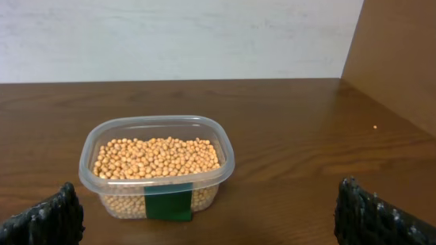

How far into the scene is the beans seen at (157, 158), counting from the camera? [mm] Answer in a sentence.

From where the picture was taken, the beans seen at (157, 158) are about 275 millimetres away.

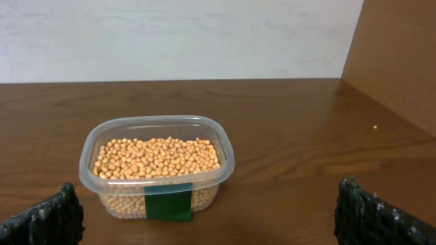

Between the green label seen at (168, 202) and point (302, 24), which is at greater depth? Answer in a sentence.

As for the green label seen at (168, 202) and point (302, 24), the farther away is point (302, 24).

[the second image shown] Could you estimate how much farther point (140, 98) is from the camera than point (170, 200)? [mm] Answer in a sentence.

How much farther point (140, 98) is than point (170, 200) from the camera: 265 millimetres.

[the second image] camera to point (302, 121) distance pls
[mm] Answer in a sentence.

The z-distance from the camera to point (302, 121) is 490 millimetres.

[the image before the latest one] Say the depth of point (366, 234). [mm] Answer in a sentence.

Point (366, 234) lies at roughly 84 millimetres from the camera.

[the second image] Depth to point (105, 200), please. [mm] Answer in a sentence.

The distance from the camera to point (105, 200) is 250 millimetres.

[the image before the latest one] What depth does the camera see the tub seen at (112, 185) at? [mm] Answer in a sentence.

The distance between the lens and the tub seen at (112, 185) is 228 millimetres.

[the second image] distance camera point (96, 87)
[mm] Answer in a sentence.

Along the camera's viewing axis, point (96, 87) is 546 millimetres out.

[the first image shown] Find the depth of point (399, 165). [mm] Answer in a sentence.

The photo places point (399, 165) at a depth of 400 millimetres.

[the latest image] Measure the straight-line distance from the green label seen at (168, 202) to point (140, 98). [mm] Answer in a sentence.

The distance of the green label seen at (168, 202) from point (140, 98) is about 312 millimetres.

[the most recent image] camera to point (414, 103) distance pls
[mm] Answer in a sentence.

Point (414, 103) is at a depth of 526 millimetres.

